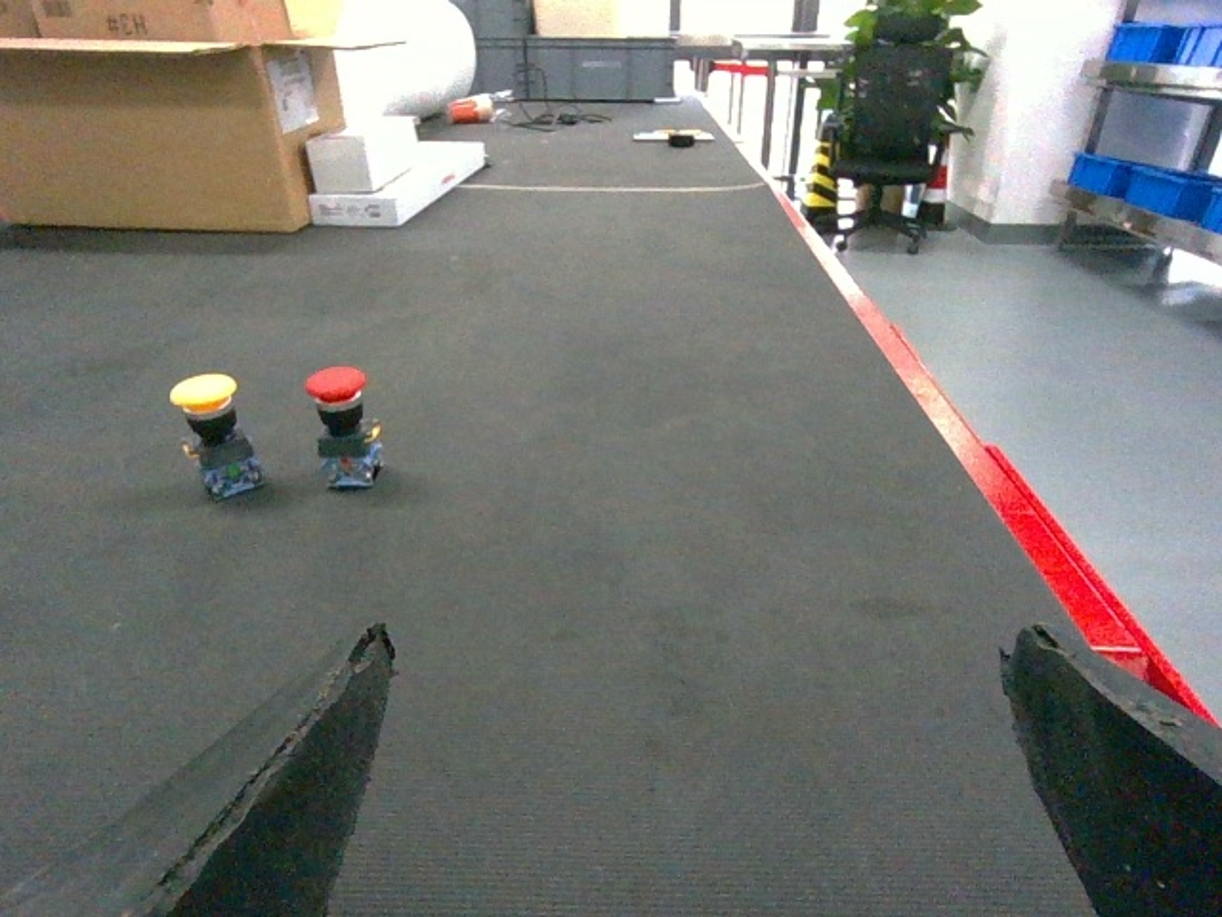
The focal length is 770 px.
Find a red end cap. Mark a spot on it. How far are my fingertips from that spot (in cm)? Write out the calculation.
Where the fingertips would meet: at (693, 646), depth ≈ 10.1 cm
Red end cap: at (337, 383), depth ≈ 50.3 cm
Forward = object depth − fingertip depth = 50.3 − 10.1 = 40.2 cm
Right of the fingertips ≈ -19.9 cm
Down from the fingertips ≈ -8.2 cm
Total distance = √(forward² + right² + down²) = √(40.2² + (-19.9)² + (-8.2)²) = 45.6 cm
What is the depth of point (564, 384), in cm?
69.7
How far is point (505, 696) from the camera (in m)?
0.376
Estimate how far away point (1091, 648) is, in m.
0.411
